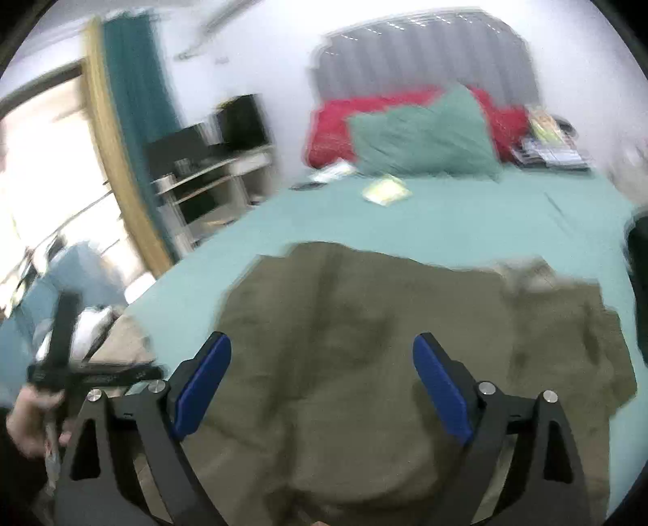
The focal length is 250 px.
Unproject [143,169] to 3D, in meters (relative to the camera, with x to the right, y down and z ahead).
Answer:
(-1.049, -0.581, 1.103)

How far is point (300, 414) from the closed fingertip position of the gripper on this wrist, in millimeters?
95

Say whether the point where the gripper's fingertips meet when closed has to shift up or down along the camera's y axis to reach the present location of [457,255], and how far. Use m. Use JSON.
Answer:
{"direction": "up", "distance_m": 0.056}

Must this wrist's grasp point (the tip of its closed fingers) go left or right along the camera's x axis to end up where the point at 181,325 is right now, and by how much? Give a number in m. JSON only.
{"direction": "left", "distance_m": 0.249}

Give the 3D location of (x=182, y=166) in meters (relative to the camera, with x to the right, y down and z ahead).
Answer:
(-0.920, -0.672, 1.364)

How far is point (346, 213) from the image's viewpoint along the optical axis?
1.985 ft

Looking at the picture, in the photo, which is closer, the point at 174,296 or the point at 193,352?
the point at 193,352

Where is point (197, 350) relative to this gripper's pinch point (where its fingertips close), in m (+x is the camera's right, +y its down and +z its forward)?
(-0.184, 0.083, 0.188)

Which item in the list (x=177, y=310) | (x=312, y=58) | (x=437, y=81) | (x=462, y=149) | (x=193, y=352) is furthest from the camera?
(x=312, y=58)

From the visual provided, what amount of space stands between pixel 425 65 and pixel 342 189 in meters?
1.036

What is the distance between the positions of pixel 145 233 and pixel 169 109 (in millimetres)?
959

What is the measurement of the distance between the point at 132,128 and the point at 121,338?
4.661 feet

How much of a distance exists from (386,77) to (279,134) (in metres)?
0.920

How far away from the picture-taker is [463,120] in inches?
24.27

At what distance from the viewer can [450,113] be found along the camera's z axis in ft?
2.116

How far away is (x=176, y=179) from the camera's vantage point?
1.284 m

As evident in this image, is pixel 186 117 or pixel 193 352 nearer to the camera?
pixel 193 352

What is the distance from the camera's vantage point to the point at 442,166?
720mm

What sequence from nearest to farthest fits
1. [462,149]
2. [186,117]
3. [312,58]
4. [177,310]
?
1. [177,310]
2. [462,149]
3. [312,58]
4. [186,117]

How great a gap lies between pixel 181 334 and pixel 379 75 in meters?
1.593

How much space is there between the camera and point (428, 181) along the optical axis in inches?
26.48

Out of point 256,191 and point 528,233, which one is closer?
point 528,233

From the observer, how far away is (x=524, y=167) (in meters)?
0.597

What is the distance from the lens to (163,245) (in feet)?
4.242

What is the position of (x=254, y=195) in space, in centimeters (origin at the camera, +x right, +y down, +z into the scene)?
(-46.7, -50.2, 162.1)

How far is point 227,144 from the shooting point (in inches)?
63.85

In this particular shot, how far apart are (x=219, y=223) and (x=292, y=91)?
1067mm
